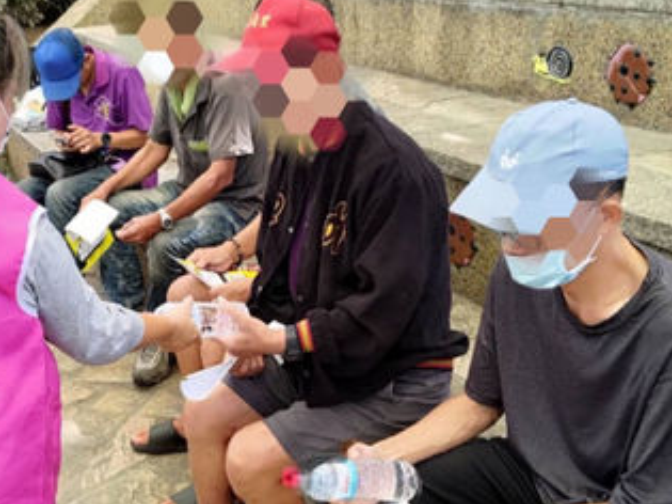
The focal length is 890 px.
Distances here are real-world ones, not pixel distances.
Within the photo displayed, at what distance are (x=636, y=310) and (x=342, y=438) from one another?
35.7 inches

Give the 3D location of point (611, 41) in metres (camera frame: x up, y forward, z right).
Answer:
(0.78, 3.61, 1.02)

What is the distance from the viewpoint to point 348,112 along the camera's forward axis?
232 centimetres

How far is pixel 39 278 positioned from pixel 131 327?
1.11 feet

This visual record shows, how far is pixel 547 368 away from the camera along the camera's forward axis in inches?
73.9

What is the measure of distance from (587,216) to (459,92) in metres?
2.68

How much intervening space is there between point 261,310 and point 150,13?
1766mm

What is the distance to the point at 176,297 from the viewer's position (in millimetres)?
3229

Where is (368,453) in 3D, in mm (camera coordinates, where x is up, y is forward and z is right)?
(-492, 2173, 77)

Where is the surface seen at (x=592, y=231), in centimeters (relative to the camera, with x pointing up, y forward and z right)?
(3, 172, 46)

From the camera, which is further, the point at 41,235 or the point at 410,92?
the point at 410,92

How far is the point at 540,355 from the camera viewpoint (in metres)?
1.89

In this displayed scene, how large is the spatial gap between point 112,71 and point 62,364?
1.48 m

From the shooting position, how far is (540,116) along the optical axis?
1726 mm

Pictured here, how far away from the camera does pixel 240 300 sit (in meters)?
2.87

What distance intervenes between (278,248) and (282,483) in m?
0.65

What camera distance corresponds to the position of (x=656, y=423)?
1.67 metres

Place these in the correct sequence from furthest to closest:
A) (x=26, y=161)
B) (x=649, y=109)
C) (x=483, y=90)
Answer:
(x=26, y=161) > (x=483, y=90) > (x=649, y=109)

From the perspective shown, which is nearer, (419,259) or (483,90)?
(419,259)

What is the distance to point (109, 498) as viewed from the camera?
3.10 meters

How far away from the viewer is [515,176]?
1.71 meters

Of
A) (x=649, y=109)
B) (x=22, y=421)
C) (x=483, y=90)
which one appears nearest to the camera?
(x=22, y=421)

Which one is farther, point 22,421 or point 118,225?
point 118,225
